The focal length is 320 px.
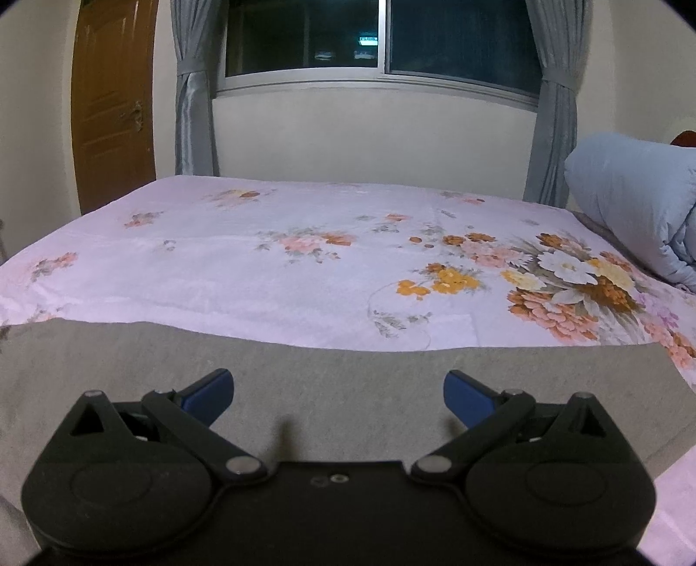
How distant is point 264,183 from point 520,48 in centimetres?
137.2

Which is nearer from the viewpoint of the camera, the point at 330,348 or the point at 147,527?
the point at 147,527

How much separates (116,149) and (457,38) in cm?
194.9

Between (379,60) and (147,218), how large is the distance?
1.222m

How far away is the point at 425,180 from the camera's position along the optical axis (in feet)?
4.448

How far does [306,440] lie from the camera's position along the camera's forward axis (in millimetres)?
184

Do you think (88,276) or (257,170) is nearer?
(88,276)

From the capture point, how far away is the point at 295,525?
0.137 ft

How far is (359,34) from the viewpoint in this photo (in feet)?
3.713

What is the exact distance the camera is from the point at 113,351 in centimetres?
23.3

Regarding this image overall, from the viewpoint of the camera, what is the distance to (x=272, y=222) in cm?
57.8

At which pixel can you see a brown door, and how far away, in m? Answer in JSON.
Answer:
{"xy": [114, 101], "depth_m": 1.287}

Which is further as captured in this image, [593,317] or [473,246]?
[473,246]

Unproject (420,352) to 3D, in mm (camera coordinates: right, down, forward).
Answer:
(64, 44, 259)

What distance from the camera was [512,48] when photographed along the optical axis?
1.027 metres

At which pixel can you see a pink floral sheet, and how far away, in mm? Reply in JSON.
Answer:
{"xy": [261, 271], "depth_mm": 395}

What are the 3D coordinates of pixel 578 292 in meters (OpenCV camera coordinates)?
(0.328, -0.007, 0.363)

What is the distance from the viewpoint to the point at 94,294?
346mm

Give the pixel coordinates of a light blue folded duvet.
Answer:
[631,209]

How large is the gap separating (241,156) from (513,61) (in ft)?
4.654
